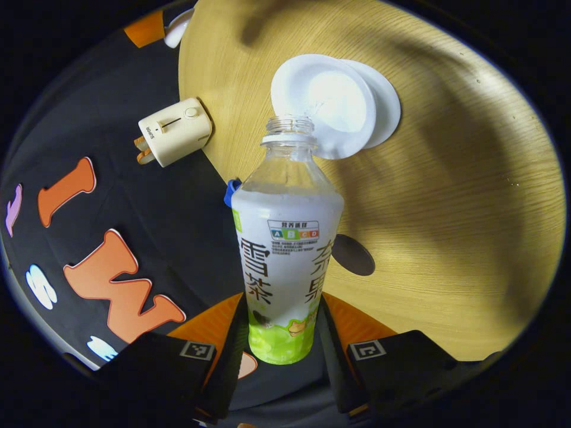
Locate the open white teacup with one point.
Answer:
(325, 104)

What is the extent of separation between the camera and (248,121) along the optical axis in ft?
0.819

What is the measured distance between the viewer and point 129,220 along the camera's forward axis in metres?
0.349

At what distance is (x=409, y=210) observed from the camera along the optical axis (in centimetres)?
15.5

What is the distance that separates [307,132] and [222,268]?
17.34 inches

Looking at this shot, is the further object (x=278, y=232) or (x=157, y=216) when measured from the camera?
(x=157, y=216)

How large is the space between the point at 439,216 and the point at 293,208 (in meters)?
0.144

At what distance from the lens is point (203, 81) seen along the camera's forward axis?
23.3cm

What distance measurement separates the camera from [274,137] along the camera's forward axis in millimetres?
85

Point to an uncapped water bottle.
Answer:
[285,238]

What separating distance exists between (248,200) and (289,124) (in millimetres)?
48

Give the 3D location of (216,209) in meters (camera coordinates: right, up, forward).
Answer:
(-0.174, 0.013, 0.461)

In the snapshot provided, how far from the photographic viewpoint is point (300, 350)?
0.112 meters

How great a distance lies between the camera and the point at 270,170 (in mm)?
88

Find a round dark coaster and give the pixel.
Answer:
(353, 254)

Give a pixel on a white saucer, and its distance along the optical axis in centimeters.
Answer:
[384,110], 9.6 centimeters

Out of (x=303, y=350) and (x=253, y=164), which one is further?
(x=253, y=164)

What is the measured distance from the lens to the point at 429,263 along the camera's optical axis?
0.554ft

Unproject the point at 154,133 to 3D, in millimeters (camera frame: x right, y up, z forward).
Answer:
(-234, 168, 256)

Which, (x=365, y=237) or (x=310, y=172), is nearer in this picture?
(x=310, y=172)

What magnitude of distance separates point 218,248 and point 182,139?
299 millimetres
